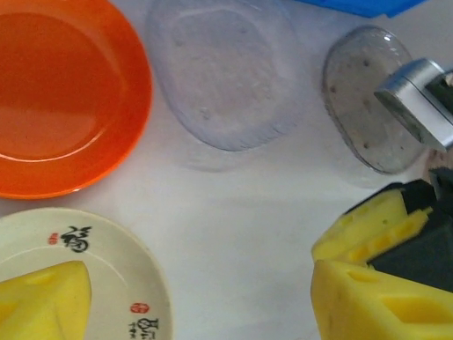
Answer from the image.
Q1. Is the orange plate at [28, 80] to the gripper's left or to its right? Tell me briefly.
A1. Left!

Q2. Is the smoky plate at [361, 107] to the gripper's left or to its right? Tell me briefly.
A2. Right!

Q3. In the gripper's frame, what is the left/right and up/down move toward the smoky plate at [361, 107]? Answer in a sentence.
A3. Move the gripper 167 millimetres right and 42 millimetres down.

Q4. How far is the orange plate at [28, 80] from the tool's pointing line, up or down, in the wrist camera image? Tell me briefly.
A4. Estimate: 16 millimetres up.

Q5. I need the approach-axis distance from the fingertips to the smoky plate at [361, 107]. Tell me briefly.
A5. 268 millimetres.

